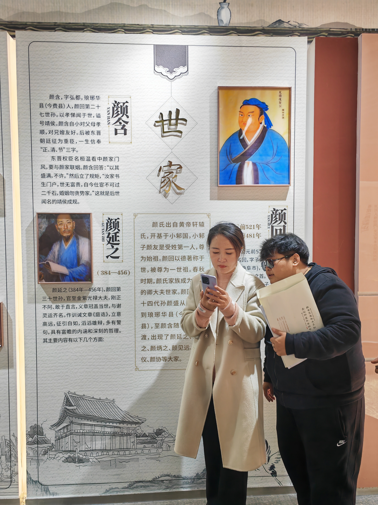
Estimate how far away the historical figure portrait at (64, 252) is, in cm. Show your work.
Endpoints: (64, 212), (64, 282)
Actual size ~ 39.2 cm
Size in pixels = 282 - 212 = 70 px
Focal length ~ 390 px
Depth = focal length * actual size / size in pixels = 390 * 39.2 / 70 = 218.4 cm
